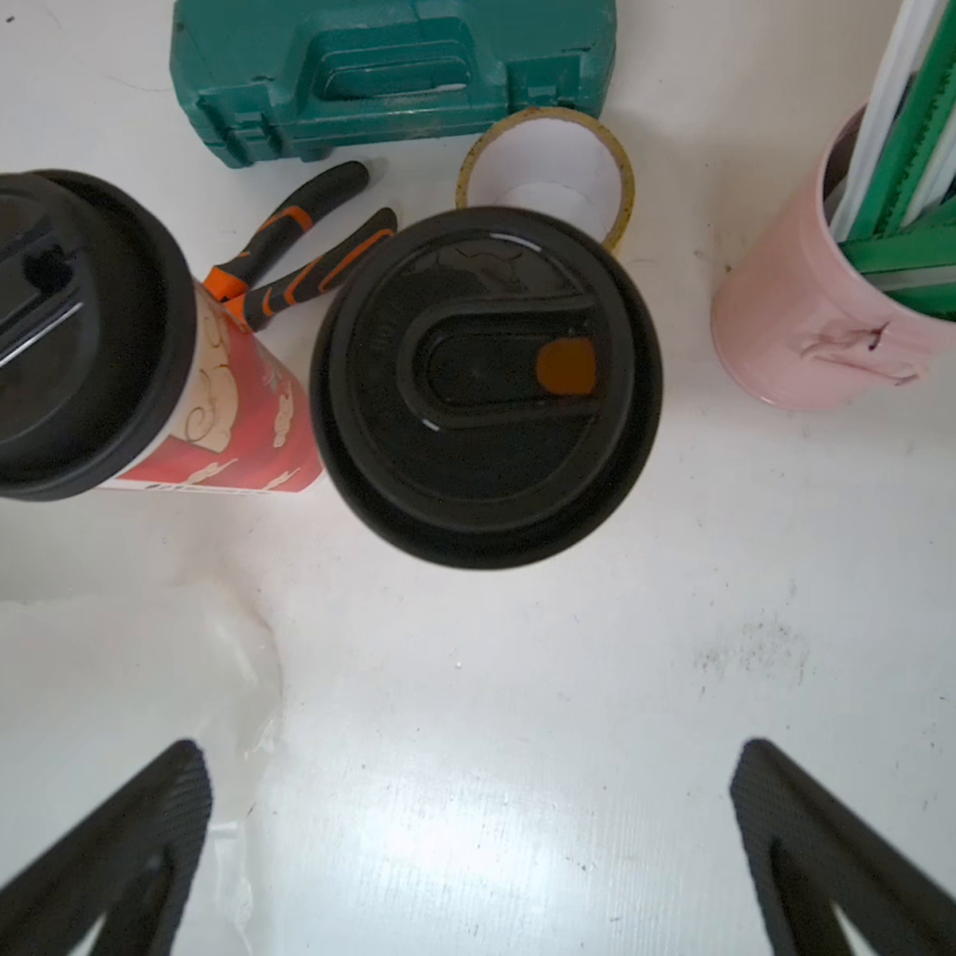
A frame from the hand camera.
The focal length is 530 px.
Prompt: Suppose this photo were printed on window glass so it reads correctly from indoors. Seen from outdoors, is the black lid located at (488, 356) to the right or left of the green straw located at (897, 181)?
Response: right

Prompt: If a person has spotted the green straw, is looking leftward in the picture the right advice for finding the black lid?
Response: yes

Prompt: For a loop over y counting up from 0 in top-left-origin pixel coordinates, which is reached first, the green straw or the black lid?
Response: the green straw

Prompt: A horizontal line sweeps up the photo from the bottom edge. Which of the green straw or the black lid does it touch first?
Response: the black lid

